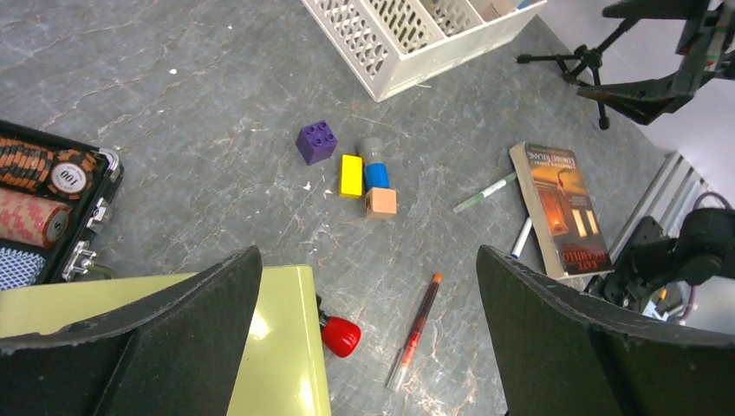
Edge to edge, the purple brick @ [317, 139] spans 4.4 cm.
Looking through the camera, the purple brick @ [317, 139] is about 41.6 cm away.
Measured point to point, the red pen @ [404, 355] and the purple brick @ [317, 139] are 25.6 cm apart.
